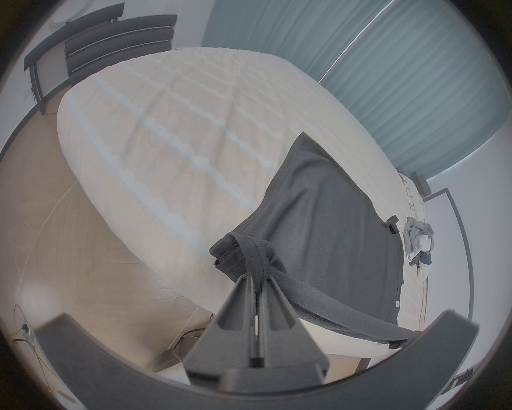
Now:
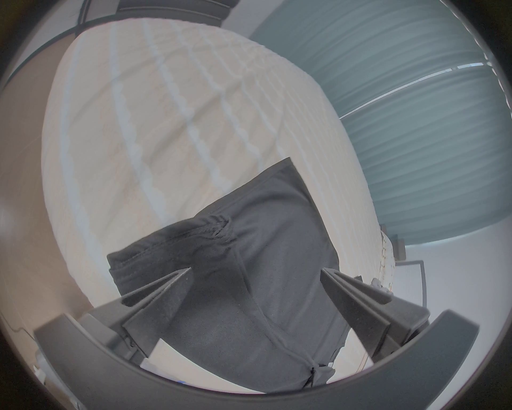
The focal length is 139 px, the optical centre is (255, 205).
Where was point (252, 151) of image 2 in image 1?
[276, 136]
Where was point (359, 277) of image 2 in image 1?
[394, 217]
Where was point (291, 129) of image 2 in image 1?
[291, 110]
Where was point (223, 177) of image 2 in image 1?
[268, 161]
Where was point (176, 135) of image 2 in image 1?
[222, 141]
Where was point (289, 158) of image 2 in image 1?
[303, 132]
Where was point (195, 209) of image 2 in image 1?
[262, 188]
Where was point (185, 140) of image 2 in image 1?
[229, 142]
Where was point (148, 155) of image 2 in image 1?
[211, 160]
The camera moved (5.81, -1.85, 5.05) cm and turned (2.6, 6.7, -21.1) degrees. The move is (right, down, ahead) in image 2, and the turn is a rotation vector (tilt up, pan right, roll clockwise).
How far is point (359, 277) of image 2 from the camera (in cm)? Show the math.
Same point in image 1: (394, 217)
Lens distortion: too large to triangulate
Depth by eye ~ 39.1 cm
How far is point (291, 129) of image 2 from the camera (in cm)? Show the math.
Same point in image 1: (291, 110)
Lens distortion: too large to triangulate
Depth by eye ~ 30.3 cm
